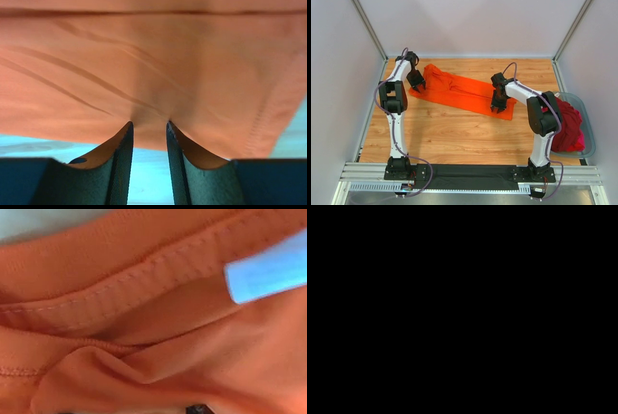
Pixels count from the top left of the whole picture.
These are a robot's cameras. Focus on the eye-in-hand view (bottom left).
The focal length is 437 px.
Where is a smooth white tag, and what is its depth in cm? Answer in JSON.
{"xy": [285, 263], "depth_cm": 10.8}
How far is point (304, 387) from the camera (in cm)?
14.8
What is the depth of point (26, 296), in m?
0.115
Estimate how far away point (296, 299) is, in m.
0.124
